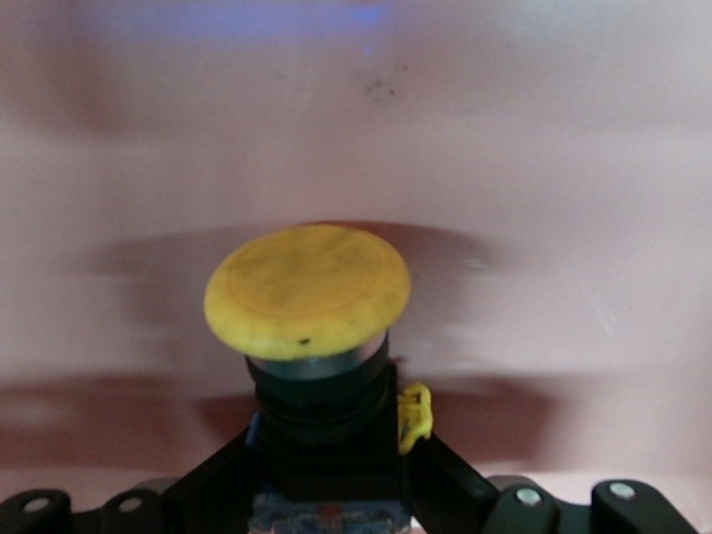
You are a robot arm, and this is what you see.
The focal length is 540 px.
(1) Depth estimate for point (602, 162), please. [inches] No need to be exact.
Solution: 4 in
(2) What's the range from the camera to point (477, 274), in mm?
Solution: 125 mm
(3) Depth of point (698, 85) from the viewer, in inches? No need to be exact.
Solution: 4 in
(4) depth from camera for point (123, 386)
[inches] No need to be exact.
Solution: 6 in
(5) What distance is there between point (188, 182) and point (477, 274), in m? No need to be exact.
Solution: 0.07 m
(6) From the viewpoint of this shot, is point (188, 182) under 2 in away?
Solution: no
